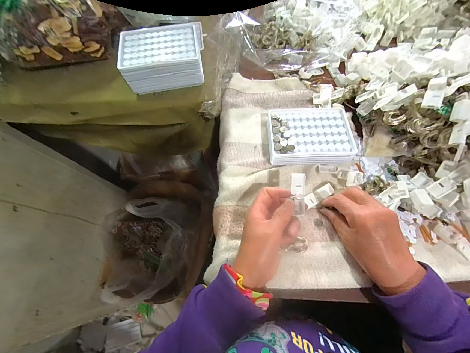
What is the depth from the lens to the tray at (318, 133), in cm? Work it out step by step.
Edges: (268, 138), (353, 135)
Physical span across the line of sight ≈ 14.6 cm
Span in pixels = √((353 - 268)² + (138 - 135)²) = 85 px
Focal length ≈ 200 px
Depth = focal length × physical span / span in pixels = 200 × 14.6 / 85 = 34.4 cm
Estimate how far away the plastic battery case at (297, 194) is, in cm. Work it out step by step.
Edges: (298, 173), (297, 215)
Physical span across the line of sight ≈ 5.5 cm
Span in pixels = √((298 - 297)² + (215 - 173)²) = 42 px
Depth = focal length × physical span / span in pixels = 200 × 5.5 / 42 = 26.2 cm
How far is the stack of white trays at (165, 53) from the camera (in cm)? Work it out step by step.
Edges: (117, 58), (201, 58)
Physical span across the line of sight ≈ 15.3 cm
Span in pixels = 201 - 117 = 84 px
Depth = focal length × physical span / span in pixels = 200 × 15.3 / 84 = 36.4 cm
